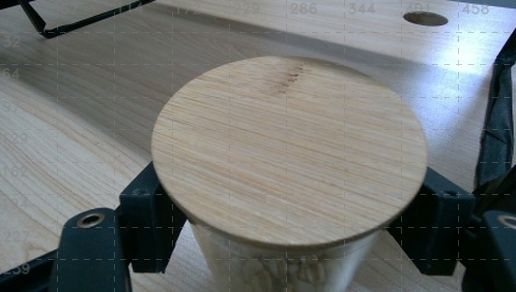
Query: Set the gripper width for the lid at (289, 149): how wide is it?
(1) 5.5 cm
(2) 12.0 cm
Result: (1)
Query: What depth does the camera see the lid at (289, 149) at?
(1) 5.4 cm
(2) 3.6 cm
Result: (1)
